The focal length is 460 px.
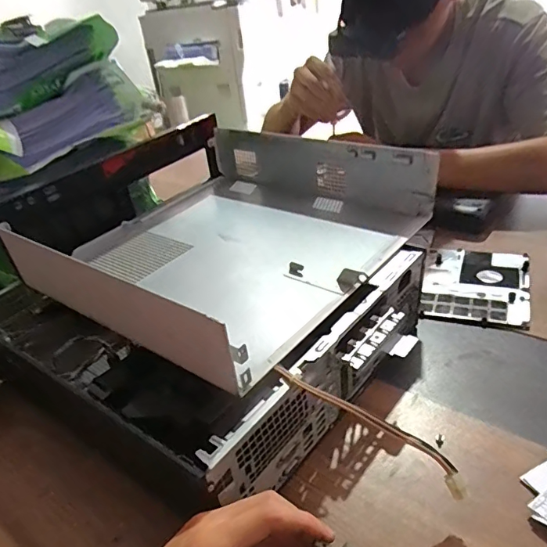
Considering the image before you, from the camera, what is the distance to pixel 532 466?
36.2cm

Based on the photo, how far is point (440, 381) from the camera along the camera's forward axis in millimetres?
460

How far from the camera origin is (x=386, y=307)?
17.07 inches

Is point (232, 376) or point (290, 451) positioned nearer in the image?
point (232, 376)

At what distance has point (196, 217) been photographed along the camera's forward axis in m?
0.640

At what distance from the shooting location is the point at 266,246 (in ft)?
1.754

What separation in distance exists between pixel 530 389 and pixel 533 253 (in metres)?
0.272

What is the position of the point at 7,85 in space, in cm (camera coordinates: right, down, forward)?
(-35.7, -24.4, 66.3)

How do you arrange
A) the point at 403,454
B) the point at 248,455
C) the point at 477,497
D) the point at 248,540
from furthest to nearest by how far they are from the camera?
the point at 403,454 → the point at 477,497 → the point at 248,455 → the point at 248,540

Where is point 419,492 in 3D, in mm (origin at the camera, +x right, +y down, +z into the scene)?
(119, 180, 352)

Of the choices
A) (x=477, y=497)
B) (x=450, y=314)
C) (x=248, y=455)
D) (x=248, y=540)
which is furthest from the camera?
(x=450, y=314)

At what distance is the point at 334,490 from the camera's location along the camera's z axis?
0.362 m

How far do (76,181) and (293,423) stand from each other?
40.4cm

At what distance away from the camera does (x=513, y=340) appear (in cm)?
50.2

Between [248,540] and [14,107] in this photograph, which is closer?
[248,540]

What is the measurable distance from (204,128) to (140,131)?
0.309 feet

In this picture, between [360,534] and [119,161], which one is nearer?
[360,534]

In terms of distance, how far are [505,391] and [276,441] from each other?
244 millimetres

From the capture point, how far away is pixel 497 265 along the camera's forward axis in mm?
619

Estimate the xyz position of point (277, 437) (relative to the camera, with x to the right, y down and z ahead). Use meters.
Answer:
(0.003, 0.127, 0.337)

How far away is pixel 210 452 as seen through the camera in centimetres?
29.3

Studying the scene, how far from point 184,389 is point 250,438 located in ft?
0.308

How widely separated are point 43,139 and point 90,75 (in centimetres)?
11.2
